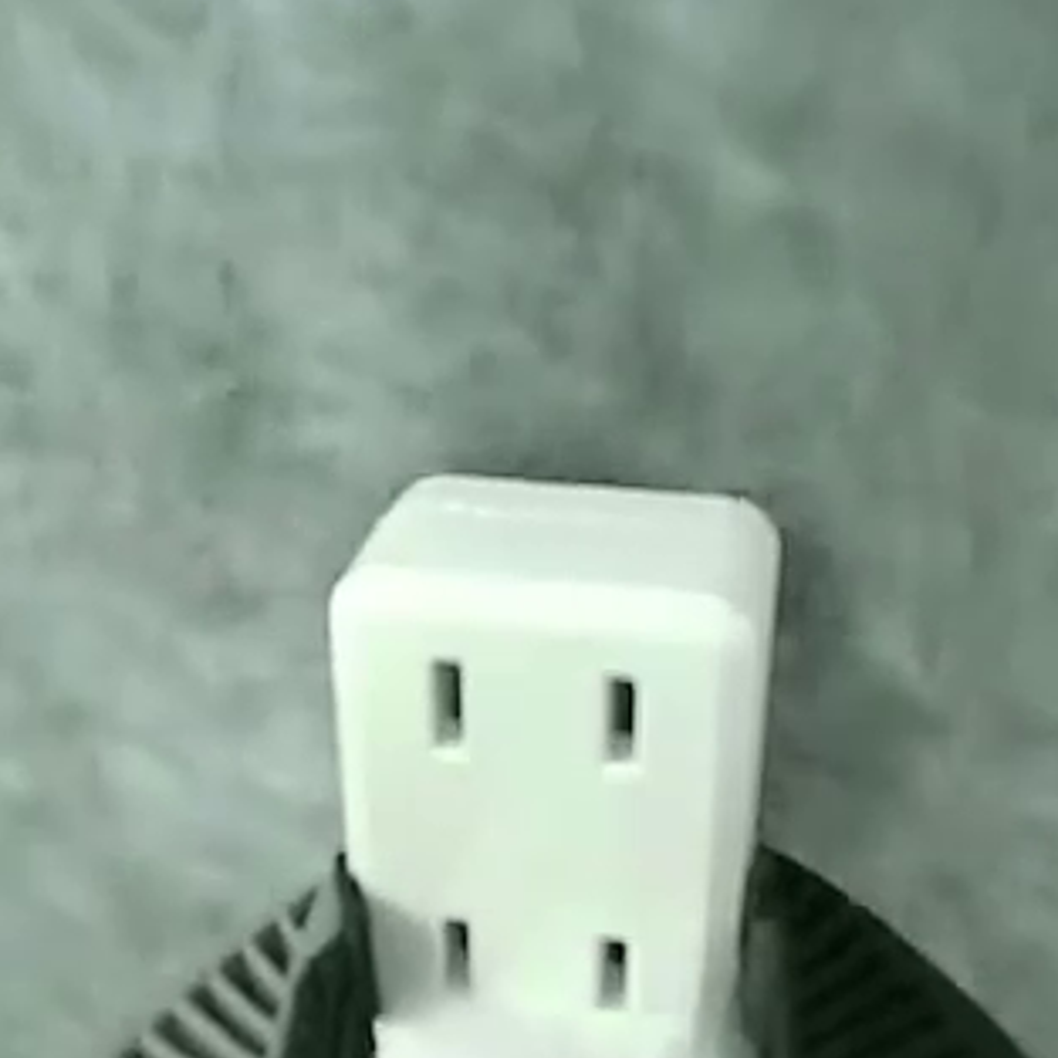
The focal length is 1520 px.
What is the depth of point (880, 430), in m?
0.114
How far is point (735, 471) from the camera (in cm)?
11.5
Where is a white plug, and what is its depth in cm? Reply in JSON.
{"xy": [552, 650], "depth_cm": 10.0}
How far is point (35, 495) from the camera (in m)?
0.114
